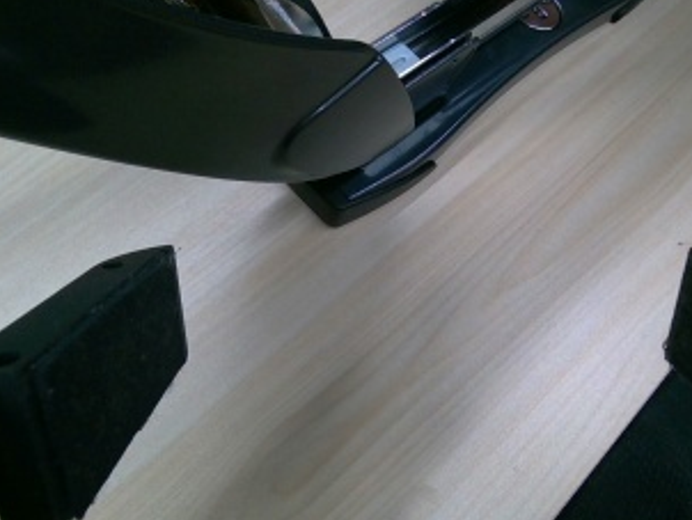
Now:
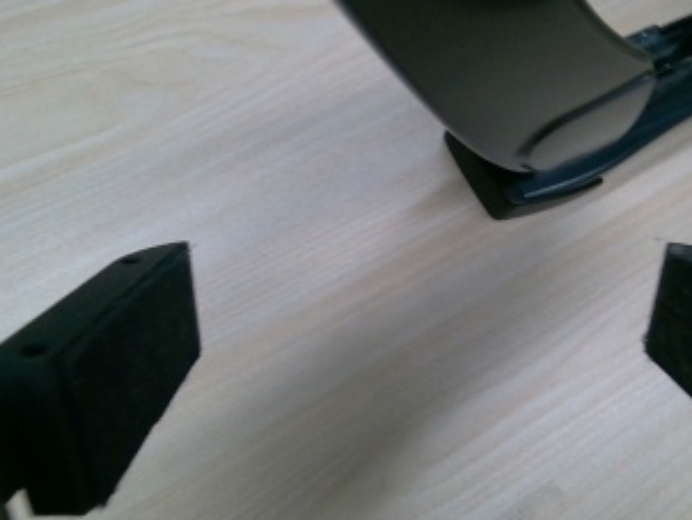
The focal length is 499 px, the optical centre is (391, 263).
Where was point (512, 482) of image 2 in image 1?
[379, 490]
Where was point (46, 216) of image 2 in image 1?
out of view
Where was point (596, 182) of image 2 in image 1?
[426, 166]
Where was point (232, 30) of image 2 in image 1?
hidden
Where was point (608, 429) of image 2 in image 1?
[473, 413]
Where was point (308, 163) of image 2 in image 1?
[123, 210]
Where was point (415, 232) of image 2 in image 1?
[246, 257]
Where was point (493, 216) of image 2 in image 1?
[328, 224]
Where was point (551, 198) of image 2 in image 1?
[378, 194]
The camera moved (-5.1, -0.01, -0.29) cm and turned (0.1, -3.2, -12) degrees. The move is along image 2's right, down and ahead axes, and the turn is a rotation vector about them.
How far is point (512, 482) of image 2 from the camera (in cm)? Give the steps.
In image 1: (379, 490)
Lens distortion: small
Without the rotation = (379, 490) rotated by (-0.1, 3.2, 12) degrees = (360, 486)
Shift in x = 360 - 512 = -152 px
Pixels from centre = 360 - 391 = -31 px
Depth = (focal length * move right - pixels from centre * move ahead) / shift = (499 * (-5.1) - (-31) * (-0.29)) / (-152) = (-2544.9 - 8.99) / (-152) = -2553.89 / (-152) = 16.8 cm
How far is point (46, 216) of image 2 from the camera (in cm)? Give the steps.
In image 1: out of view, so can't triangulate
Estimated depth: about 17.1 cm
